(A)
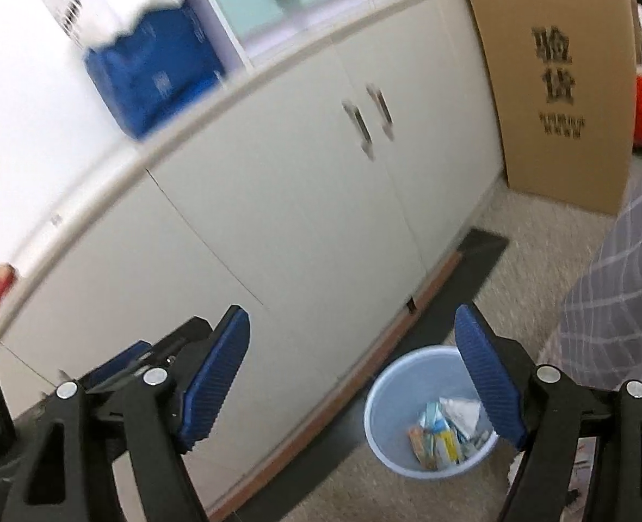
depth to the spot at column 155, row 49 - 44.8 centimetres
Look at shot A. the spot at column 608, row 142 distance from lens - 62.8 centimetres
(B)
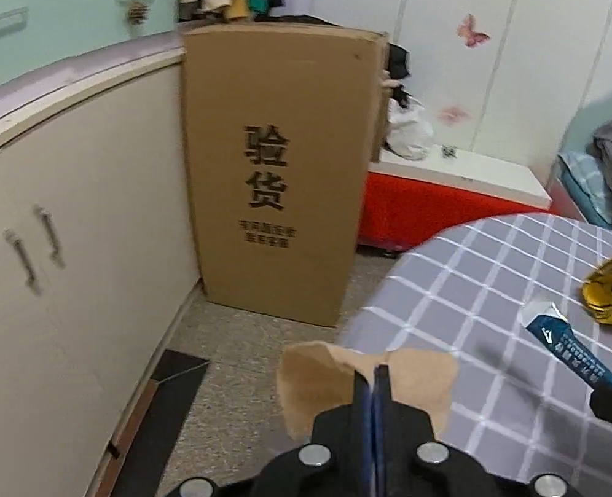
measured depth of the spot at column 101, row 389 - 71.3 centimetres
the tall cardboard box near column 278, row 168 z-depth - 88.3 centimetres
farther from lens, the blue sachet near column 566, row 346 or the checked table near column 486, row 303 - the checked table
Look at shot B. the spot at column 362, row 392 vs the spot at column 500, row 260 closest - the spot at column 362, row 392
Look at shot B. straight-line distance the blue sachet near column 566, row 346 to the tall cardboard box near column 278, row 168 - 79.6 centimetres
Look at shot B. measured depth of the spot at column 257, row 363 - 102.7 centimetres
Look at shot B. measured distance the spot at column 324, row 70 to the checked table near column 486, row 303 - 63.3 centimetres
